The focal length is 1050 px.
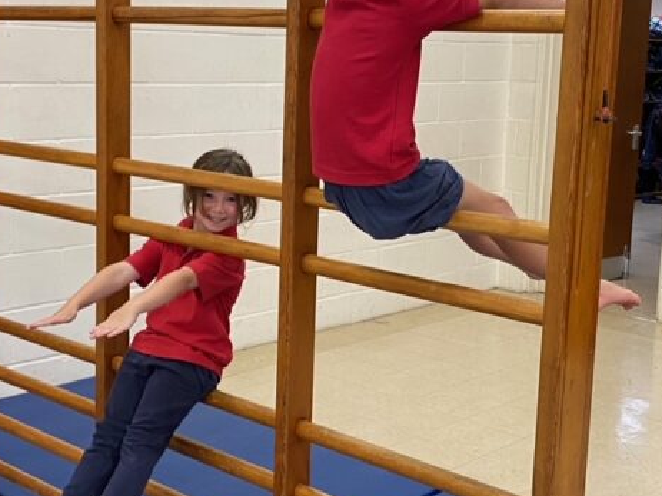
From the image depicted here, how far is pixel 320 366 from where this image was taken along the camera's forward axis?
4.96 metres

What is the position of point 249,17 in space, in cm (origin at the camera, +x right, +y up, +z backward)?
(-18, 50, -230)

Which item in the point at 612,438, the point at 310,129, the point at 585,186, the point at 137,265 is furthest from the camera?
the point at 612,438

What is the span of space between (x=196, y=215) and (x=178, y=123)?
2296mm

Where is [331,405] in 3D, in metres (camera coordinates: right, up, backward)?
(0.00, -0.66, -4.39)

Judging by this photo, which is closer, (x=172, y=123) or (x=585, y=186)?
(x=585, y=186)

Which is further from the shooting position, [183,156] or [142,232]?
[183,156]

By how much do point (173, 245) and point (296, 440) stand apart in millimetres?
596

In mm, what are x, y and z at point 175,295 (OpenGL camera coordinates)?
(-354, -107, -2399)

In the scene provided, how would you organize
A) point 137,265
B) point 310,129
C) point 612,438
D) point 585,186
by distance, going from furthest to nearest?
point 612,438
point 137,265
point 310,129
point 585,186

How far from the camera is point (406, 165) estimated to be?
2.00 meters

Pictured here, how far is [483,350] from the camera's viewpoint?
5320mm

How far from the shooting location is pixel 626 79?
697 centimetres

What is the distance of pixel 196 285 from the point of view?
2443 millimetres

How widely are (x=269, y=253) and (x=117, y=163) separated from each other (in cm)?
56

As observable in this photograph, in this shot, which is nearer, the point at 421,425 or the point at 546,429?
the point at 546,429

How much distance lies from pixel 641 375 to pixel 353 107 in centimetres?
338

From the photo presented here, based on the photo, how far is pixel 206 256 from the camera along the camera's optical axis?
8.11 feet

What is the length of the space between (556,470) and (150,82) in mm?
3148

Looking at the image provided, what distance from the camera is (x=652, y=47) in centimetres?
1060

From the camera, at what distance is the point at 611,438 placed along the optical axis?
4.11 metres

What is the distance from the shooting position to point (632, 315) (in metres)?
6.11

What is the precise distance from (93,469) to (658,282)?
189 inches
